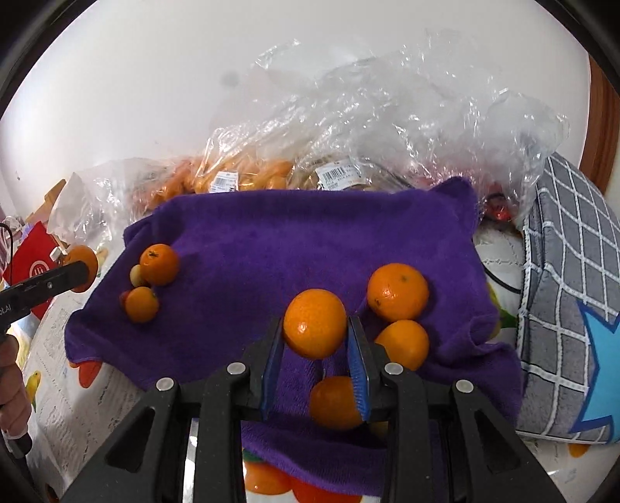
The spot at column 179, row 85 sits 29.0 centimeters from the camera.
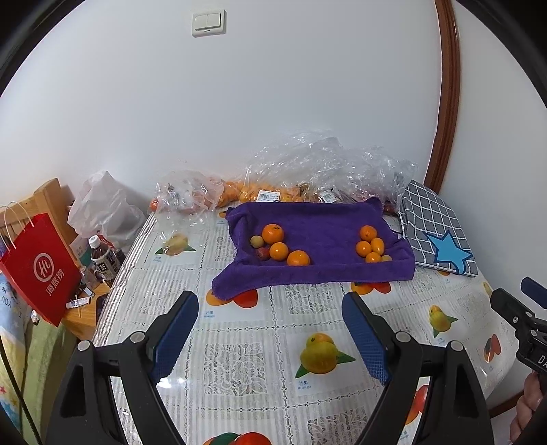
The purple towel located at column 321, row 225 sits 48.0 centimeters from the camera.
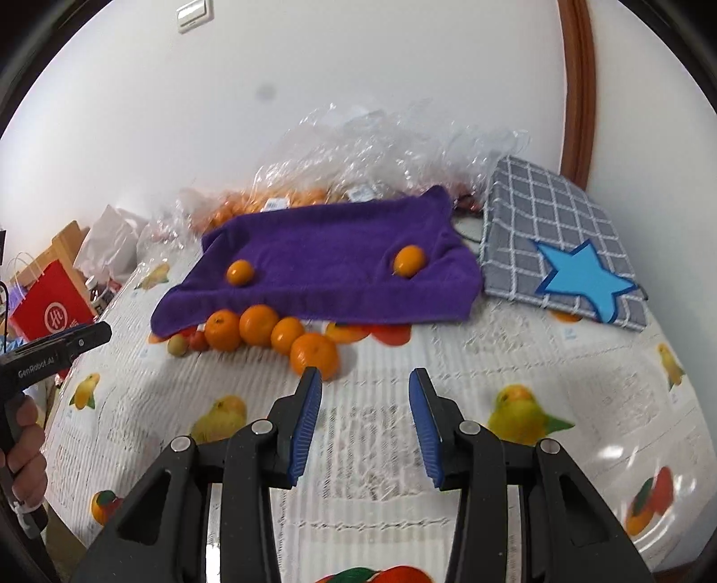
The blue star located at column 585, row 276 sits 25.8 centimeters from the camera.
